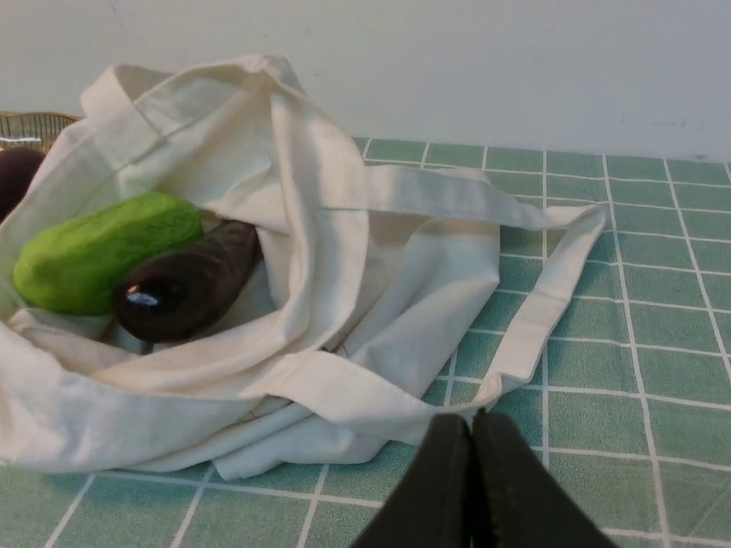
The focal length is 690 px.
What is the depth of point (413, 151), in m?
0.56
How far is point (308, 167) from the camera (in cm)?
34.4
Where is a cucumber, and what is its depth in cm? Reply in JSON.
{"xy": [77, 259], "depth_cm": 31.7}
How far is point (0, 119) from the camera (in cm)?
48.4
